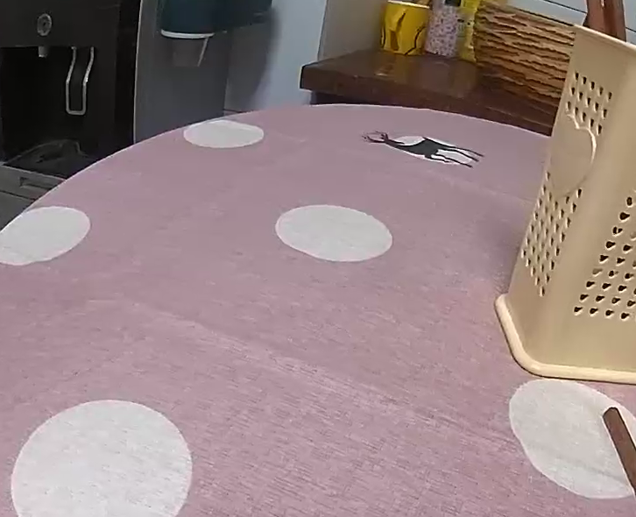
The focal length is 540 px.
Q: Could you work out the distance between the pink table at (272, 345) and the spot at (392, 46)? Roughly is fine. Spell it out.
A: thirty-six inches
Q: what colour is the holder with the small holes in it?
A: It's a cream or pale yellow colour.
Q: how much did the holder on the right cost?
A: Can't tell from a photo.
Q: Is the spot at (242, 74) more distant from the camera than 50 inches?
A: no
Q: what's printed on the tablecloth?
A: It has big white dots, and one of them has a dark deer on it.
